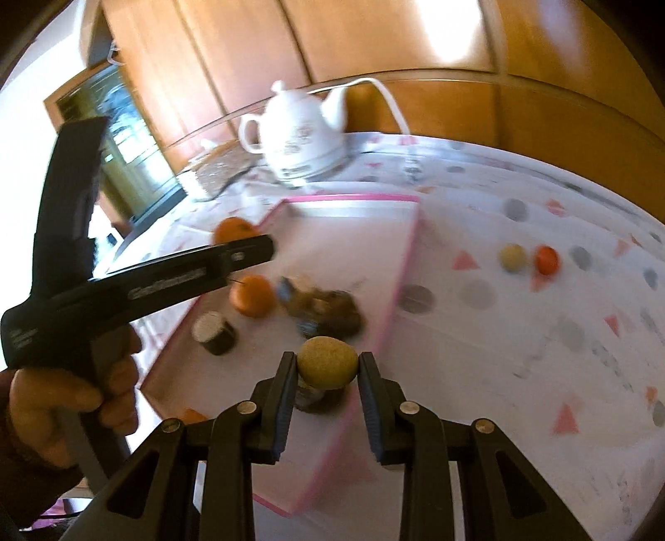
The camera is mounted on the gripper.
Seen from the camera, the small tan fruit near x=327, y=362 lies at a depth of 10.6cm.
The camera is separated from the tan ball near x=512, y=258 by 18.7cm.
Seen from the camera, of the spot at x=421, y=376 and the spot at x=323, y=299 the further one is the spot at x=323, y=299.
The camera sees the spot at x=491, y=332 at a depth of 16.7cm.
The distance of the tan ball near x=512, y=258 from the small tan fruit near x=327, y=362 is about 19.7cm.
